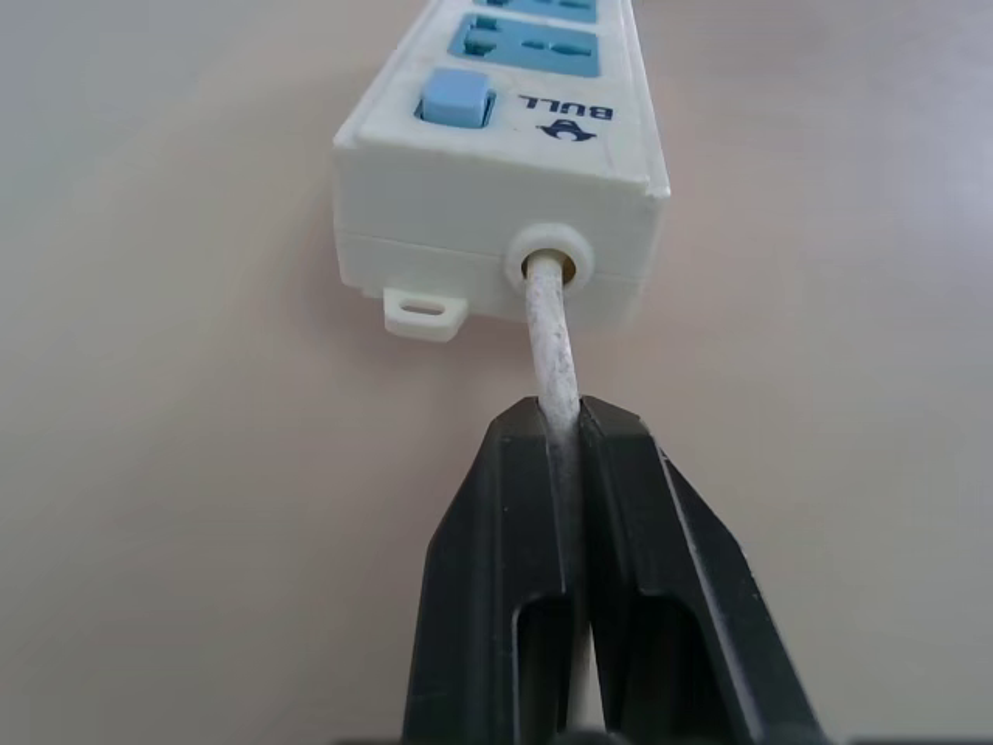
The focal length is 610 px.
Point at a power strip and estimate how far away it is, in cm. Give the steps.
Position in the image: (501, 140)
Endpoints: (334, 170), (664, 170)
Size in the image = 664 - 334 = 330 px
Physical size ≈ 6.1 cm
Depth = focal length × physical size / size in the image = 610 × 6.1 / 330 = 11.3 cm
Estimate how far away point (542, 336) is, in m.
0.10
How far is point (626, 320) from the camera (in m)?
0.12
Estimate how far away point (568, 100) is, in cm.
12.5
